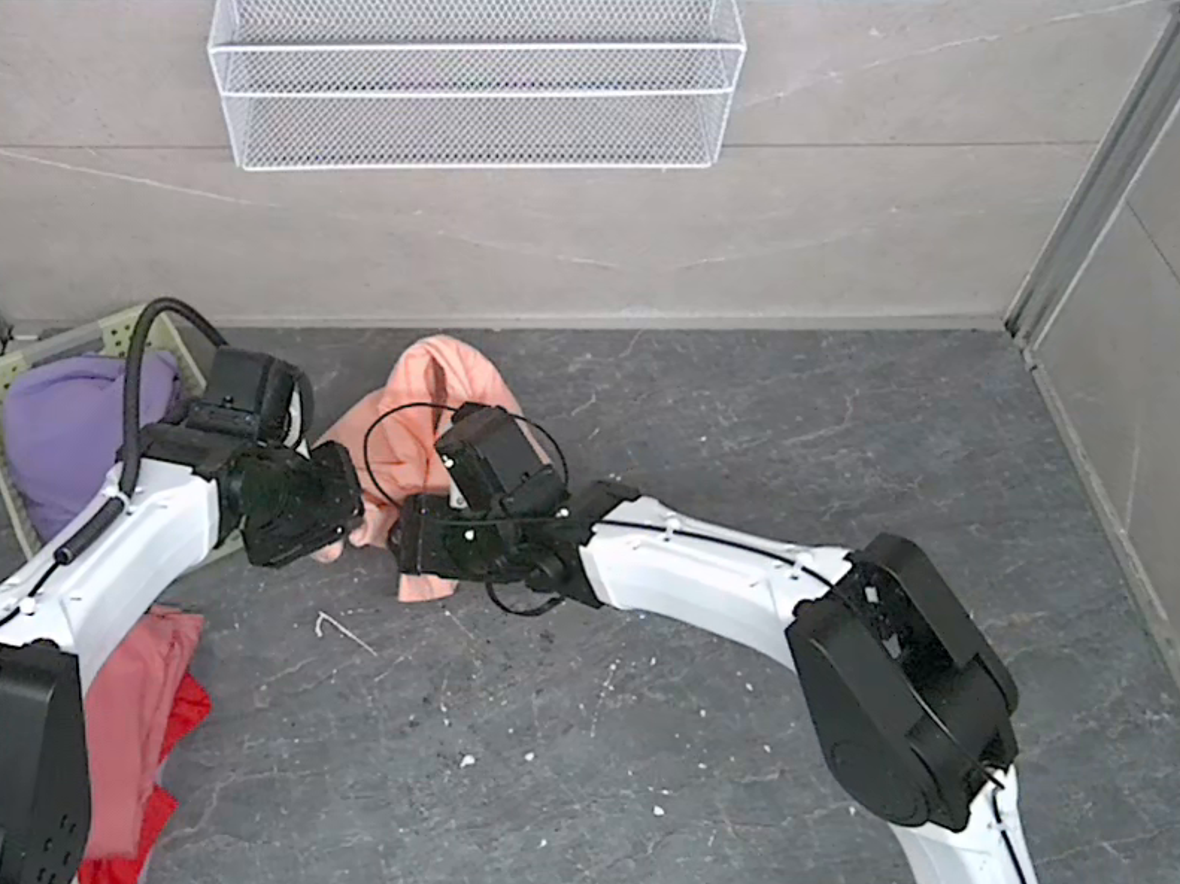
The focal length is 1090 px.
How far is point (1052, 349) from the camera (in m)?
1.252
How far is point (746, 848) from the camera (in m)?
0.867
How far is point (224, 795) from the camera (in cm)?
89.6
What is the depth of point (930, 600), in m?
0.575
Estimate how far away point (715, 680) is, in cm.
96.0
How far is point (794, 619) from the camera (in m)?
0.575
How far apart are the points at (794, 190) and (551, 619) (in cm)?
51.5
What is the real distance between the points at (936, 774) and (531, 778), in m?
0.414
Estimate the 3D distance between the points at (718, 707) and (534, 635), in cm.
17.0
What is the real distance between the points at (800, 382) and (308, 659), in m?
0.605
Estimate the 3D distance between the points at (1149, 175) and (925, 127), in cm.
23.2
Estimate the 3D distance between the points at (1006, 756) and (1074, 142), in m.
0.750
